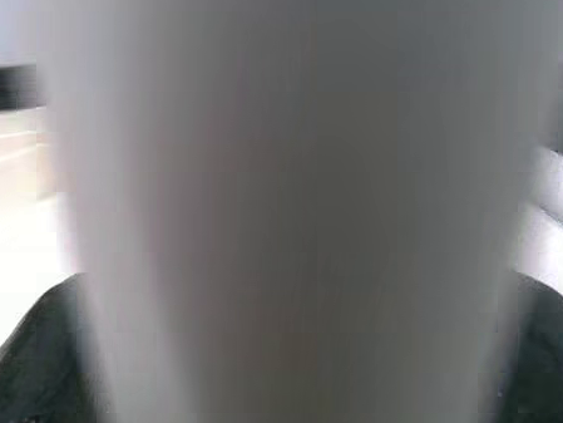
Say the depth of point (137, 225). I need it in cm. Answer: I'd estimate 5.7 centimeters.
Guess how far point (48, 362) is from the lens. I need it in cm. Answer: Close to 5.9 centimeters.
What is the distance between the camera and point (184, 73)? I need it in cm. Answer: Point (184, 73) sits about 4.7 centimeters away.
